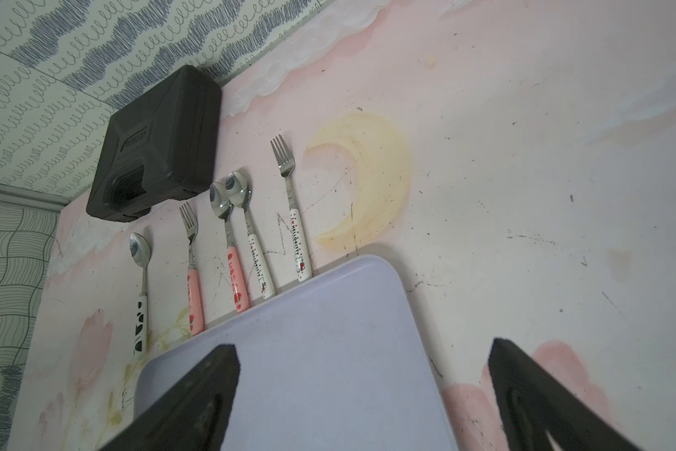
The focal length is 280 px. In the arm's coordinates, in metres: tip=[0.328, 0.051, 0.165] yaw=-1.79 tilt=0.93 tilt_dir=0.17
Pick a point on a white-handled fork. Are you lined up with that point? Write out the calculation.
White-handled fork: at (283, 154)
Where the gripper would land, going straight down: (446, 335)
Gap right in the picture ~ -0.190 m
Gap up in the picture ~ 0.198 m
Picture right, in the arm's axes = (cos(yaw), sin(yaw)) = (cos(-1.79), sin(-1.79)) = (-0.217, -0.976)
Picture up, in the arm's axes = (-sin(yaw), cos(yaw)) = (0.976, -0.217)
Move = gap right * picture right + gap up * picture up = -0.190 * (-0.217, -0.976) + 0.198 * (0.976, -0.217) = (0.234, 0.142) m
New position = tip + move = (0.328, 0.051) + (0.234, 0.142) = (0.562, 0.193) m
Distance to move = sqrt(0.234**2 + 0.142**2) = 0.274 m
Lined up (within 0.02 m)? 0.274 >= 0.02, so no
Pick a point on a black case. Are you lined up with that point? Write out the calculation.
Black case: at (155, 165)
Where the gripper would land, going straight down: (446, 335)
Gap right in the picture ~ -0.364 m
Gap up in the picture ~ 0.194 m
Picture right, in the arm's axes = (cos(yaw), sin(yaw)) = (cos(-1.79), sin(-1.79)) = (-0.217, -0.976)
Picture up, in the arm's axes = (-sin(yaw), cos(yaw)) = (0.976, -0.217)
Move = gap right * picture right + gap up * picture up = -0.364 * (-0.217, -0.976) + 0.194 * (0.976, -0.217) = (0.268, 0.313) m
New position = tip + move = (0.328, 0.051) + (0.268, 0.313) = (0.596, 0.364) m
Distance to move = sqrt(0.268**2 + 0.313**2) = 0.412 m
Lined up (within 0.02 m)? 0.412 >= 0.02, so no
